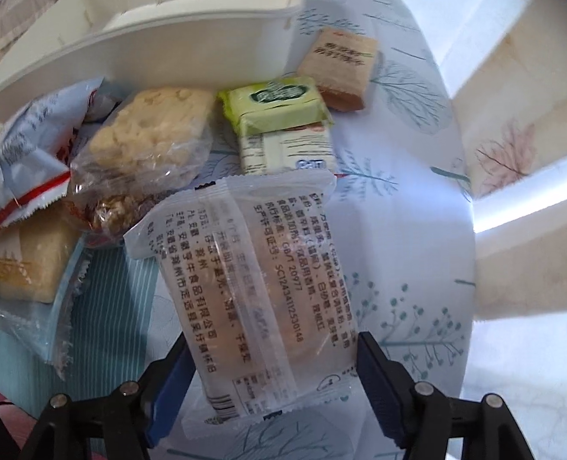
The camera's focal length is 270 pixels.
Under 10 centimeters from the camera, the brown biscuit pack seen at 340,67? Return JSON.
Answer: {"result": false}
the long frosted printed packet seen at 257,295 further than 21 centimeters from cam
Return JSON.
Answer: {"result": false}
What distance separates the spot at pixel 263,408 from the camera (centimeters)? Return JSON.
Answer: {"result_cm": 8.7}
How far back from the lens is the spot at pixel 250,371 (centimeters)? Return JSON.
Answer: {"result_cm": 8.8}
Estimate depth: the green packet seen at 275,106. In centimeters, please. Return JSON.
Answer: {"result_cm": 14.6}
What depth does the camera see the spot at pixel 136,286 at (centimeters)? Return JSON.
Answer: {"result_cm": 13.9}
